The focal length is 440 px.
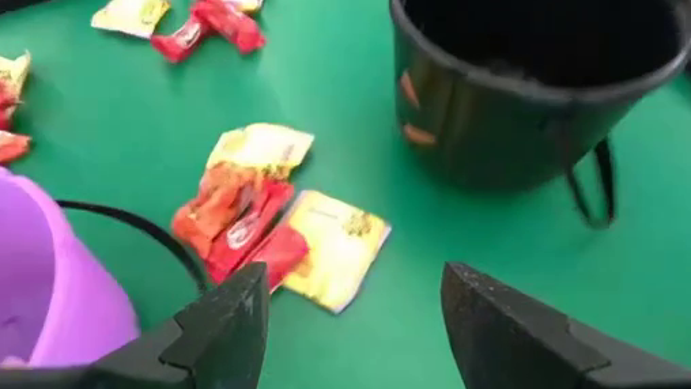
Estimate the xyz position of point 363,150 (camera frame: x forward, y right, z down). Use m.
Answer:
(0.386, 0.015, -0.038)

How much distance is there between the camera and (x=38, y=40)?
0.477 m

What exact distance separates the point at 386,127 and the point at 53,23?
0.410 m

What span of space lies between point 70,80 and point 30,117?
0.055m

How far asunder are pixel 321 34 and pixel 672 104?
1.076 ft

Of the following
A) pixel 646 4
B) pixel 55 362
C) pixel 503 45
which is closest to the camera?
pixel 55 362

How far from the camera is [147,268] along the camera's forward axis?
0.330 metres

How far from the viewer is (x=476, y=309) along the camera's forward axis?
8.8 centimetres

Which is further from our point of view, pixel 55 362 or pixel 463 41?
pixel 463 41

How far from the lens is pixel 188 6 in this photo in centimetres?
49.9

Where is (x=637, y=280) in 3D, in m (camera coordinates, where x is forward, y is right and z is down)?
(0.320, 0.204, 0.061)

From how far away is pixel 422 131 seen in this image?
31.6 centimetres

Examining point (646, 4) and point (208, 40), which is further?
point (208, 40)

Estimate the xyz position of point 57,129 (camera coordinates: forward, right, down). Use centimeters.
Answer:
(40.6, -27.7, -6.2)

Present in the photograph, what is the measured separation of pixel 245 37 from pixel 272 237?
0.766ft

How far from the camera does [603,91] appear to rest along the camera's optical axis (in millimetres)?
234

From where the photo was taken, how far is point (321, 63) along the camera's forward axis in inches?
17.49

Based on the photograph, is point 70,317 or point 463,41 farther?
point 463,41

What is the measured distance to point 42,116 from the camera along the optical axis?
416 mm

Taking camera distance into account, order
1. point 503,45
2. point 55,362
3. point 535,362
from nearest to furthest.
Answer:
1. point 535,362
2. point 55,362
3. point 503,45

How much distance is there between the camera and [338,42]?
0.459 meters

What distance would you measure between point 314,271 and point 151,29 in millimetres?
335

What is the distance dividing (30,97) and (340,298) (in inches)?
15.03
